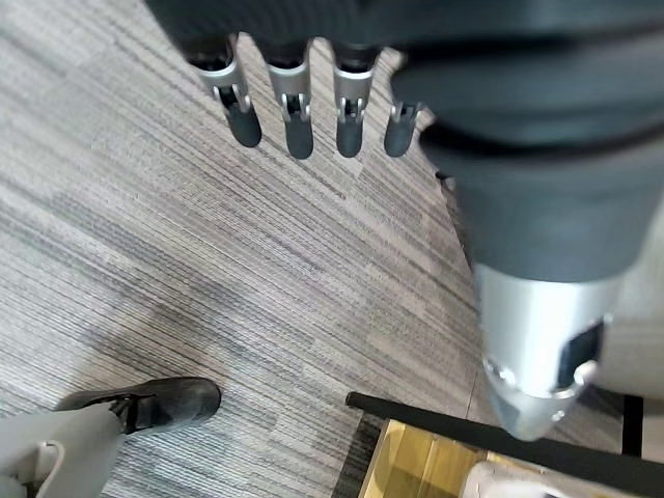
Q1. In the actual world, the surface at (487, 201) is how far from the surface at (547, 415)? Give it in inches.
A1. 2.8

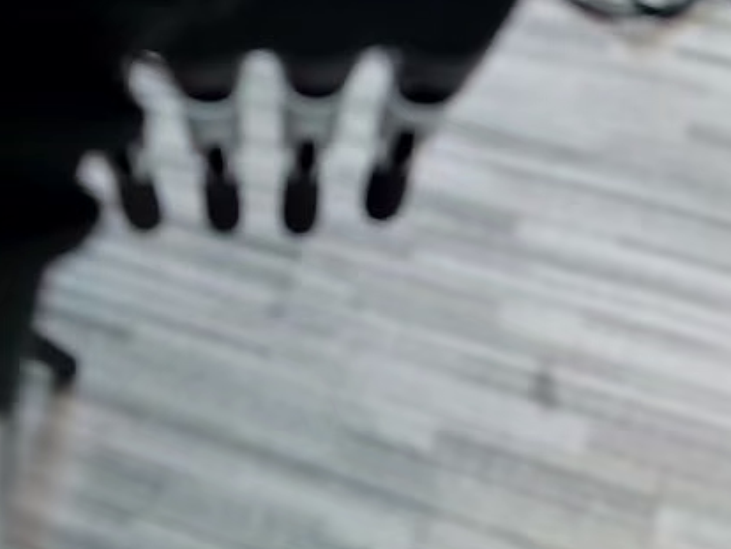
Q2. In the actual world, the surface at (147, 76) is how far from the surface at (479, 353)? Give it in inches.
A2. 21.0

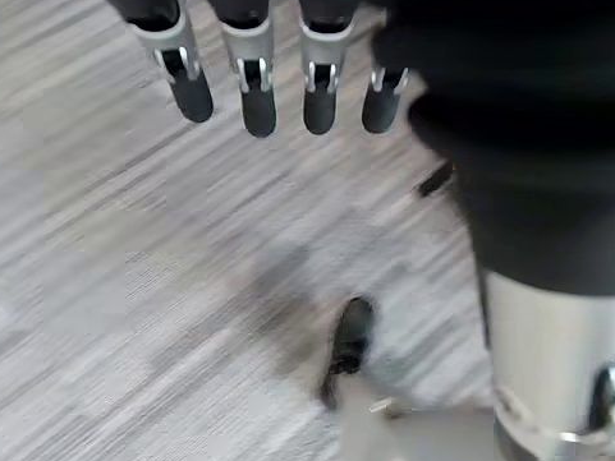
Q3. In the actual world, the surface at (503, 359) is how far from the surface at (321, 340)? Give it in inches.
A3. 20.9

